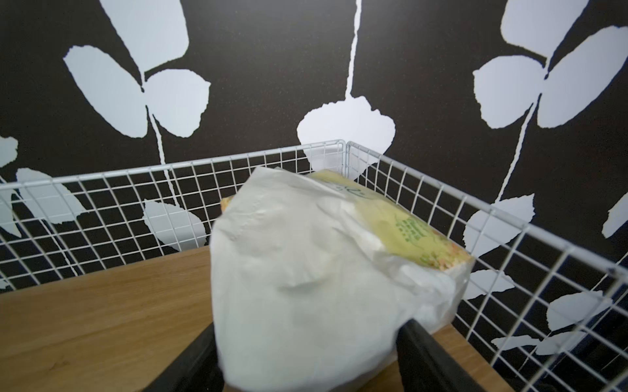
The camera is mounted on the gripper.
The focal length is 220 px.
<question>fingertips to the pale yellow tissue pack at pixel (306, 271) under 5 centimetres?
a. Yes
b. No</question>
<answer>a</answer>
